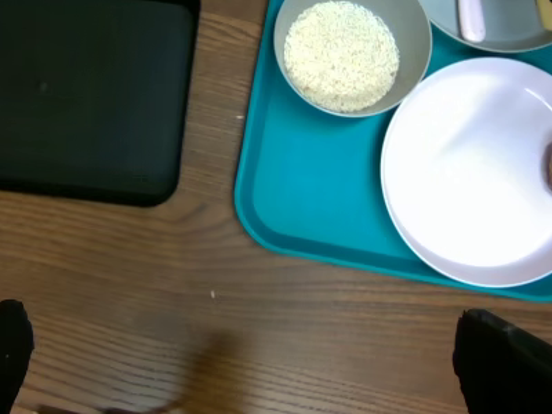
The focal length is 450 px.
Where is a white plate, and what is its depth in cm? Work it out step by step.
Pixel: (483, 221)
Endpoints: (494, 58), (494, 286)
Apparent size = 286 - 58 = 228 px
Real size ≈ 18.6 cm
Depth = focal length × real size / apparent size = 450 × 18.6 / 228 = 36.7 cm
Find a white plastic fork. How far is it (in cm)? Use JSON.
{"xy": [471, 14], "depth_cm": 38.4}
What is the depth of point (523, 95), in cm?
37.8
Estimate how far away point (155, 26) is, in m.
0.388
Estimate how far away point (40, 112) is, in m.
0.384
